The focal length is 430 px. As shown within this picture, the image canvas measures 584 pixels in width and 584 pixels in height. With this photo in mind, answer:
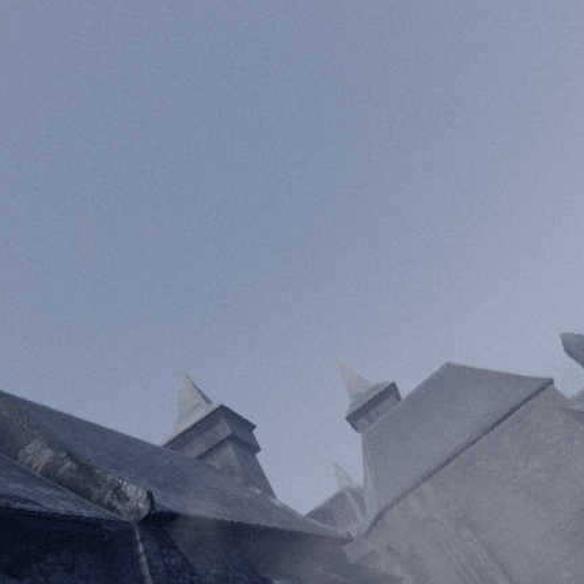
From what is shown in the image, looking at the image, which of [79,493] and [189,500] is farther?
[189,500]

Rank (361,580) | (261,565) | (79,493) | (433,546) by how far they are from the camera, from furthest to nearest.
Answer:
(433,546) → (361,580) → (261,565) → (79,493)

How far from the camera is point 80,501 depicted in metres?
7.76

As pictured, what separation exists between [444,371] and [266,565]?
17500mm

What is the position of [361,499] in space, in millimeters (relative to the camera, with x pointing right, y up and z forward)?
(4637, -14129, 29181)

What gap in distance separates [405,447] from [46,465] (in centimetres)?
1898

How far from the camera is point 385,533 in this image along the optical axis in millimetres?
21444

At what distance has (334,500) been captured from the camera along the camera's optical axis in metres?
30.1

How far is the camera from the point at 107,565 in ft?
23.7

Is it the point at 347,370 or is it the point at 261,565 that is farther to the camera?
the point at 347,370

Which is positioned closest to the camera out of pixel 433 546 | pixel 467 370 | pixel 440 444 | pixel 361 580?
pixel 361 580

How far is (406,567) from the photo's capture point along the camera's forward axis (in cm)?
1921

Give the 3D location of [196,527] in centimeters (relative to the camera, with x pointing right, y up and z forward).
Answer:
(-205, -504, 896)

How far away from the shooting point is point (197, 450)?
71.3 ft

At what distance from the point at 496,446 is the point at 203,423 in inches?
559

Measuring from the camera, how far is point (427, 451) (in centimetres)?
2218

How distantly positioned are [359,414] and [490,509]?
1305cm

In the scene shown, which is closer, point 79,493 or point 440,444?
point 79,493

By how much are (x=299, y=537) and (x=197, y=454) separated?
31.5 feet

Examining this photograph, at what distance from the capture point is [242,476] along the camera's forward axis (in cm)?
2062

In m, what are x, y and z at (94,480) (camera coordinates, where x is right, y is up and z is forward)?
(-3.90, -3.74, 8.24)

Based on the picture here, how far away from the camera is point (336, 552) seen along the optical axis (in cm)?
1685

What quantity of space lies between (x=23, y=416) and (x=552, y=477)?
66.0 ft
